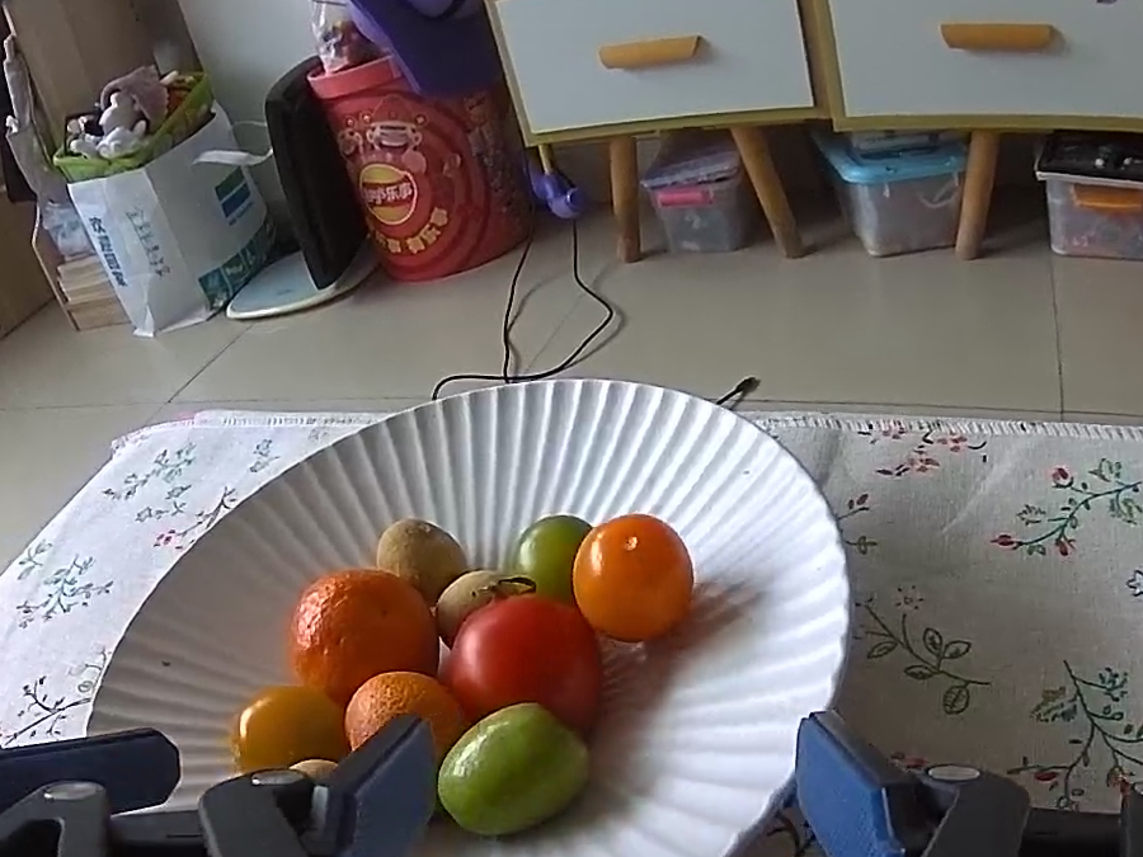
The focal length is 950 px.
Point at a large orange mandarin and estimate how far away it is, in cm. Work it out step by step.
Location: (357, 626)
Edge pixels: (289, 660), (426, 604)
Apparent size = √((426 - 289)² + (660 - 604)²) = 148 px
Actual size ≈ 4.0 cm
Depth = focal length × actual size / apparent size = 950 × 4.0 / 148 = 25.7 cm
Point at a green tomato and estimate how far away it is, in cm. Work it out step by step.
Location: (512, 770)
Edge pixels: (468, 730), (553, 815)
Apparent size = √((553 - 468)² + (815 - 730)²) = 120 px
Actual size ≈ 2.6 cm
Depth = focal length × actual size / apparent size = 950 × 2.6 / 120 = 20.6 cm
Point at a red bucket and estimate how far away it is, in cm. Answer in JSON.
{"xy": [442, 179], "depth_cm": 125.4}
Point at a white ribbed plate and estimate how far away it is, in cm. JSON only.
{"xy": [702, 712], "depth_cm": 21.1}
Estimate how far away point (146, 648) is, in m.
0.257
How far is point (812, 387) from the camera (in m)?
0.933
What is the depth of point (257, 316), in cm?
140.8
